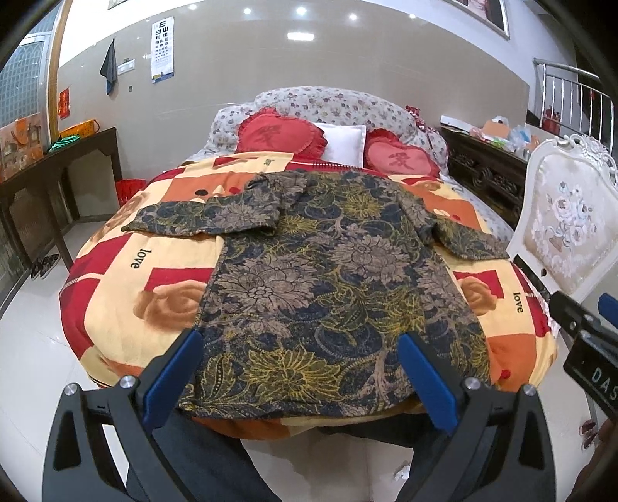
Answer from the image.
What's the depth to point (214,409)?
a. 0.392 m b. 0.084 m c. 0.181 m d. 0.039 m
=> c
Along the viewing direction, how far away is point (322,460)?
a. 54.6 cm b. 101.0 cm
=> a
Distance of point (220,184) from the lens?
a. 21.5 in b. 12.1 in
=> a
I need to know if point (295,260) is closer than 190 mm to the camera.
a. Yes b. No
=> b
